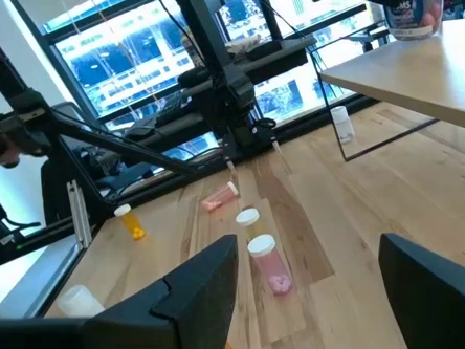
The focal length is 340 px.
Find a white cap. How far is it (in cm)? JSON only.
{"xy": [262, 245], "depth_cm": 32.4}
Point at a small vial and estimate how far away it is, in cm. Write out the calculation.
Location: (123, 213)
Edges: (119, 206), (143, 237)
Size in the image = √((143 - 119)² + (237 - 206)²) = 39 px
True size ≈ 6.7 cm
Distance = focal length × true size / size in the image = 340 × 6.7 / 39 = 58.4 cm
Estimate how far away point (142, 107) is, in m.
3.526
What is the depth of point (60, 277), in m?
0.570
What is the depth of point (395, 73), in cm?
33.8
